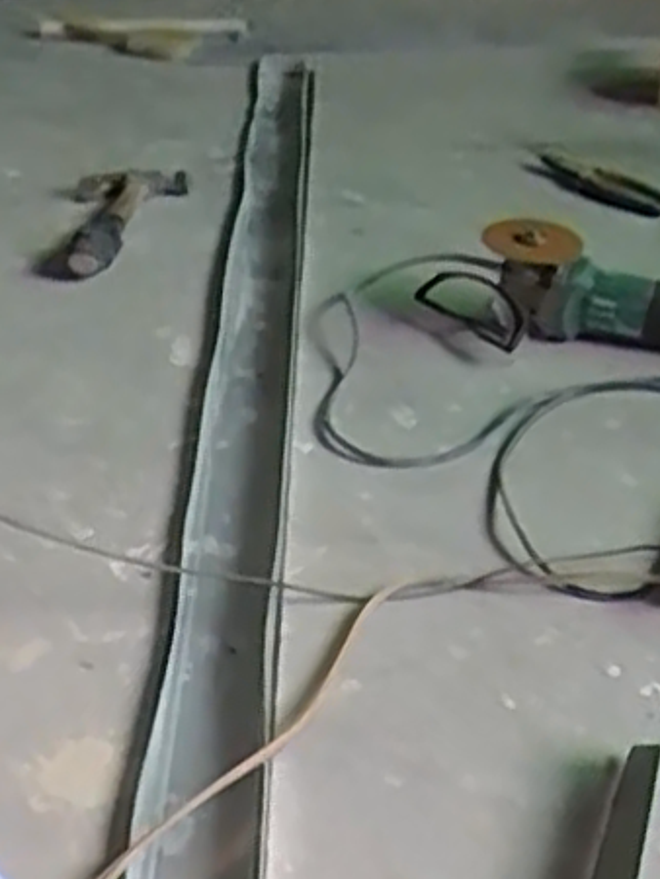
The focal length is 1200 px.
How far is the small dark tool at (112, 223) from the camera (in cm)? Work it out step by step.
Edges: (45, 277), (158, 170)
Physical span across the view ≈ 18.2 cm
Span in the image = sqrt((158 - 45)^2 + (277 - 170)^2) = 156 px
Distance from the camera = focal length * physical span / span in the image = 1200 * 18.2 / 156 = 140.0 cm
